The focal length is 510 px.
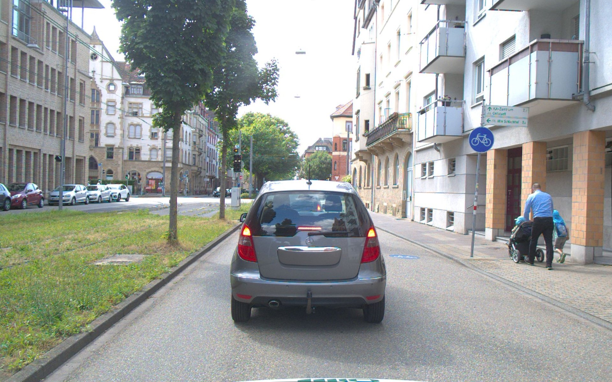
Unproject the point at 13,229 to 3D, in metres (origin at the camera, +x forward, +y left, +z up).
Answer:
(15.99, 9.23, -1.22)

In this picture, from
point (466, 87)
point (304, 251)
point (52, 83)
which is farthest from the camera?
point (52, 83)

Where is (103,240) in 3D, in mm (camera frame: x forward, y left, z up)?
(13795, 5562, -1353)

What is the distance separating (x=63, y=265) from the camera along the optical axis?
890cm

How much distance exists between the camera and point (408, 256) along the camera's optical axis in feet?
40.5

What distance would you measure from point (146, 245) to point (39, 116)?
3422cm

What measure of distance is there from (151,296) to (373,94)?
3540cm

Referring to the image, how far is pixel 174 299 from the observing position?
698 centimetres

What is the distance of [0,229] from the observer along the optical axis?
1587 centimetres

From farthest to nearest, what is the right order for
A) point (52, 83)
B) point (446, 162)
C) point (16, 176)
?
1. point (52, 83)
2. point (16, 176)
3. point (446, 162)

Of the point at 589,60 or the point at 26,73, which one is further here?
the point at 26,73

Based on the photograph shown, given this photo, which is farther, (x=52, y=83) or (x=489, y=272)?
(x=52, y=83)

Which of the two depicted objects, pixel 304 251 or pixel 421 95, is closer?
pixel 304 251

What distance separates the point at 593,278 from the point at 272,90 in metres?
14.5

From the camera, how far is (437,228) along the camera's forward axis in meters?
22.0

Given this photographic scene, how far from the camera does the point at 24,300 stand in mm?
6430

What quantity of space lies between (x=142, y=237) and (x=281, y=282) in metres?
9.70

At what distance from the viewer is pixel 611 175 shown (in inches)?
495

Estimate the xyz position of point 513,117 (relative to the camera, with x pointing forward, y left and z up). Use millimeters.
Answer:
(12174, -4787, 1594)

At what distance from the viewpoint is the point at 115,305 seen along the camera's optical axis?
626cm

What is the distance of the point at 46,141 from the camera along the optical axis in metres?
41.4

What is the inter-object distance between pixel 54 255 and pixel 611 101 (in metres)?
11.9

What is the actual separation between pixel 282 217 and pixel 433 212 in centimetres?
1841
